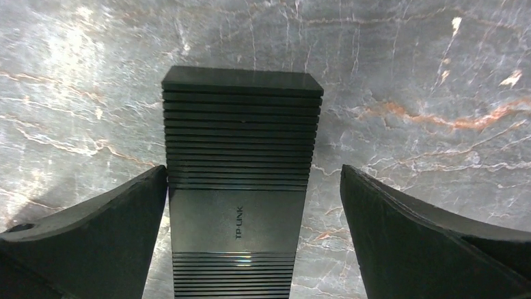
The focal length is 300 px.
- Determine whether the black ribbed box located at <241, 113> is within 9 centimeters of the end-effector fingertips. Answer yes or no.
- Yes
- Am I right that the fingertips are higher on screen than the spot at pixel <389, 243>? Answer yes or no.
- Yes
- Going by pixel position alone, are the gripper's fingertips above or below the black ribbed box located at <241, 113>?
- Below
